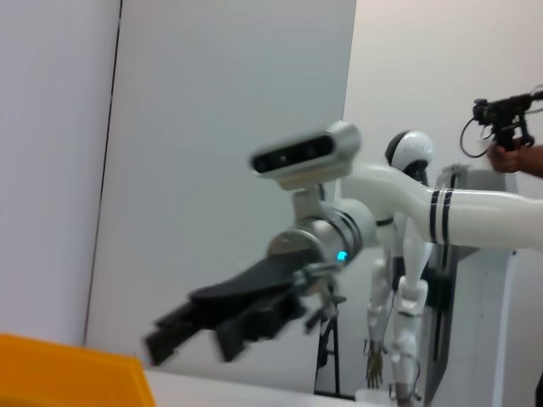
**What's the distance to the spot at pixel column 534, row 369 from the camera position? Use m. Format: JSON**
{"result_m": 2.68}

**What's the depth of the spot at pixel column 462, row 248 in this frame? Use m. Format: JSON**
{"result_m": 1.97}

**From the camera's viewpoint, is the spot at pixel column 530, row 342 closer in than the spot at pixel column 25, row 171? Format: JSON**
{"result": false}

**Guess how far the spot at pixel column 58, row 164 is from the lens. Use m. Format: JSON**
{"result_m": 0.77}

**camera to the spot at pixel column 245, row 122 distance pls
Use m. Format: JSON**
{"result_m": 0.88}

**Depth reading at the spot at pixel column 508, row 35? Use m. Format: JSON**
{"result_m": 2.53}

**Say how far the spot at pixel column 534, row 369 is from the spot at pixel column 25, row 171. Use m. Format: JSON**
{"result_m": 2.76}

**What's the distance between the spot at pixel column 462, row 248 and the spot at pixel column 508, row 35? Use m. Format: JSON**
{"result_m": 1.22}

